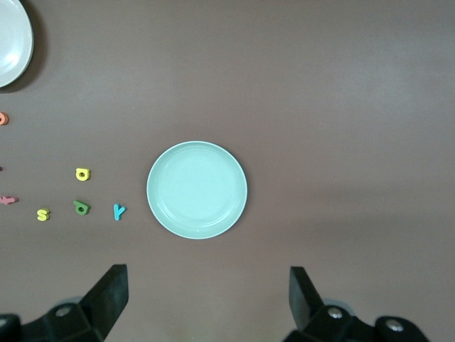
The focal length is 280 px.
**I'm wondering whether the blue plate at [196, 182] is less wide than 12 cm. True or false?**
False

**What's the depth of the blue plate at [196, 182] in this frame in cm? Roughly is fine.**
56 cm

